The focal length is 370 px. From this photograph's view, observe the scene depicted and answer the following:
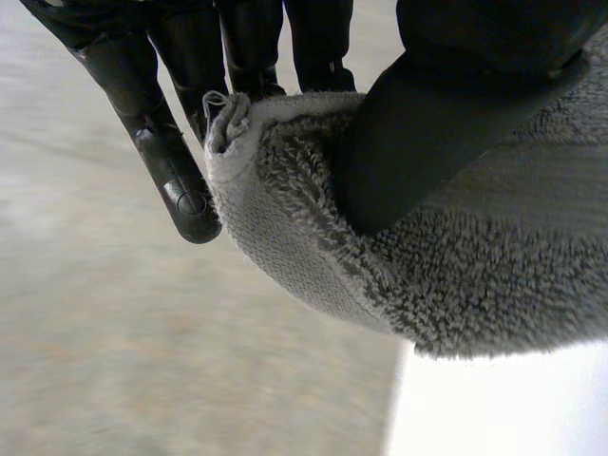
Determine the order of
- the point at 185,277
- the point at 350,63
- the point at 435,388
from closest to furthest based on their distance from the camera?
the point at 435,388
the point at 185,277
the point at 350,63

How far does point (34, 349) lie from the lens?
2.031 ft

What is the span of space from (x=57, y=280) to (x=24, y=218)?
0.131 meters

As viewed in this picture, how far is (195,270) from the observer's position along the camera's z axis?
0.687 m

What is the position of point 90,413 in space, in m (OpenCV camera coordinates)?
(-0.351, 0.300, 0.606)

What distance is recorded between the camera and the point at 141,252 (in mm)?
681

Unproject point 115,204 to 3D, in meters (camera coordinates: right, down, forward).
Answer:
(-0.356, -0.050, 0.696)

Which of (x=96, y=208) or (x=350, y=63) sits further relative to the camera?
(x=350, y=63)

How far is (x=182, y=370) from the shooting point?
64.0 centimetres

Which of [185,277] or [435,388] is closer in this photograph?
[435,388]

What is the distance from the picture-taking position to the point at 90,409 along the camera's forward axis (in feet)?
1.992

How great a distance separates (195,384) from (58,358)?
23.1cm

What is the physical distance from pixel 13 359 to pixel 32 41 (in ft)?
2.016

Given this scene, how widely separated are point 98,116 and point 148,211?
0.734 ft

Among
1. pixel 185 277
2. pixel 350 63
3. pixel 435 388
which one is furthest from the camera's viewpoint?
pixel 350 63

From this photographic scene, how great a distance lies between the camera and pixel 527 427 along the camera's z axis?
1.162ft

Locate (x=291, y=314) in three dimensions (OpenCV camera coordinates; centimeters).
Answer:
(-2.5, 15.4, 68.7)

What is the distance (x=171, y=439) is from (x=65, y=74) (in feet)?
2.368

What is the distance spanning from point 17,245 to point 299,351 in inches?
21.07

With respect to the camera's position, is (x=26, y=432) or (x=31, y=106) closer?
(x=26, y=432)

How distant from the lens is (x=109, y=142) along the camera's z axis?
0.724 metres

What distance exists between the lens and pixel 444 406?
0.496 m

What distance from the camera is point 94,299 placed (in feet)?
2.132
